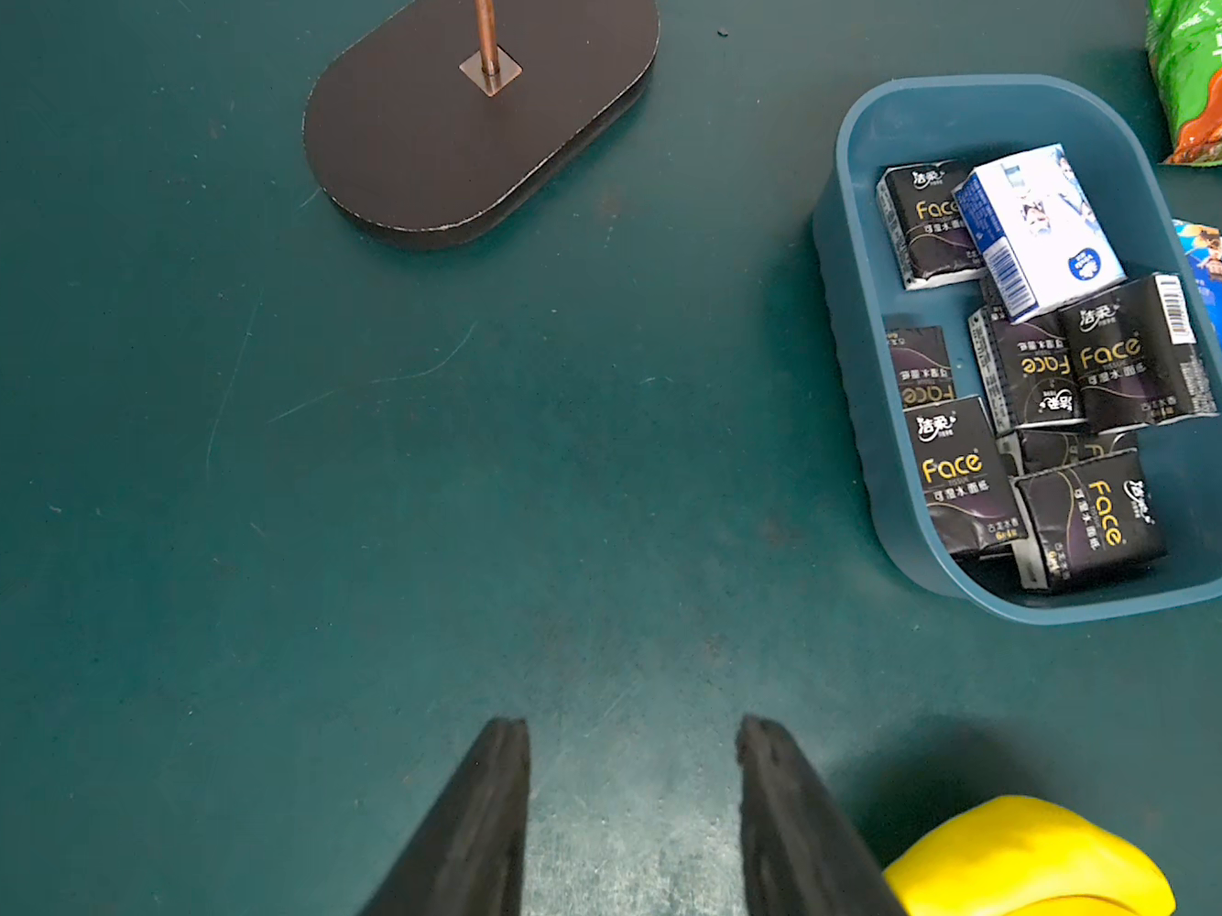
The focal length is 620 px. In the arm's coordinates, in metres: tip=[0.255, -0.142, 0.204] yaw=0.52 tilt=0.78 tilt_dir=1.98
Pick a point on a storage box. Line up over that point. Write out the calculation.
Storage box: pixel (896, 464)
Where the gripper would land: (594, 665)
Offset right in the image ≈ 0.126 m
Offset up in the image ≈ 0.078 m
Image right, in the arm's axes = (cos(yaw), sin(yaw)) = (cos(0.52), sin(0.52)) = (0.868, 0.497)
Image up, in the arm's axes = (-sin(yaw), cos(yaw)) = (-0.497, 0.868)
Move = offset right * image right + offset up * image up = 0.126 * (0.868, 0.497) + 0.078 * (-0.497, 0.868) = (0.071, 0.130) m
Target = tip + move = (0.255, -0.142) + (0.071, 0.130) = (0.326, -0.012) m
Length of the move = sqrt(0.071^2 + 0.130^2) = 0.148 m
Lined up before the move (within 0.02 m)? 0.148 >= 0.02, so no
